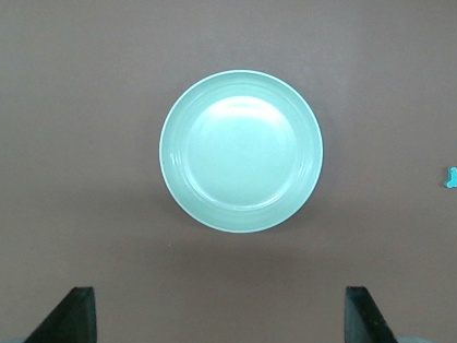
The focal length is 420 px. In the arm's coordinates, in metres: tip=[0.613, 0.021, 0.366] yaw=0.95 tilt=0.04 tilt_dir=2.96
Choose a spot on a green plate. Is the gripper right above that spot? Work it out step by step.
Green plate: pixel (241, 150)
Spot straight below the gripper: (244, 169)
Offset right in the picture ≈ -0.004 m
Offset up in the picture ≈ 0.024 m
Picture right, in the arm's axes = (cos(yaw), sin(yaw)) = (cos(0.95), sin(0.95)) = (0.582, 0.813)
Picture up, in the arm's axes = (-sin(yaw), cos(yaw)) = (-0.813, 0.582)
Move = offset right × picture right + offset up × picture up = -0.004 × (0.582, 0.813) + 0.024 × (-0.813, 0.582) = (-0.022, 0.011) m
Target = tip + move = (0.613, 0.021) + (-0.022, 0.011) = (0.591, 0.032) m
Distance to move = √((-0.022)² + 0.011²) = 0.025 m
Lined up (within 0.02 m)? 0.025 ≥ 0.02, so no
